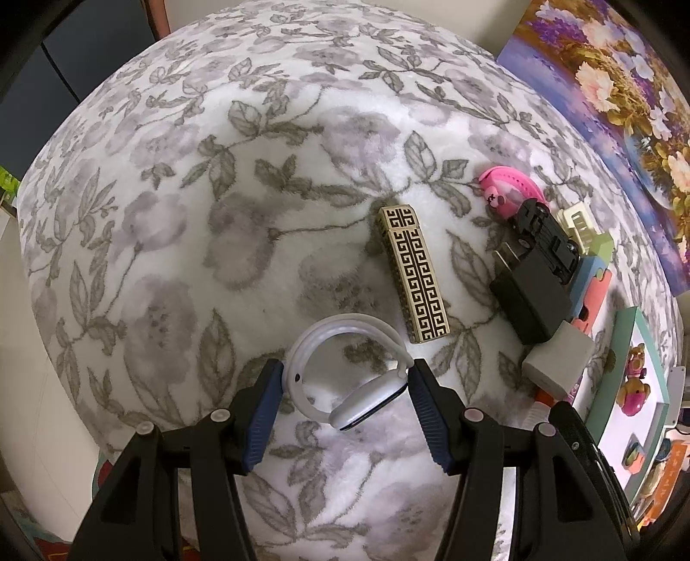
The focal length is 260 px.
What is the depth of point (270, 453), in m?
0.130
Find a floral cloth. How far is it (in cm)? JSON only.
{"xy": [197, 213], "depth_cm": 15.2}
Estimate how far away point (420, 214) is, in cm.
16.6
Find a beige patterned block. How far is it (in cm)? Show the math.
Position in the image: (403, 240)
Edge pixels: (394, 277), (432, 266)
Apparent size = sqrt((432 - 394)^2 + (277 - 266)^2) = 40 px
Real size ≈ 2.3 cm
Depth = focal length * real size / apparent size = 260 * 2.3 / 40 = 14.9 cm
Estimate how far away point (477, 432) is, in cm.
6.5
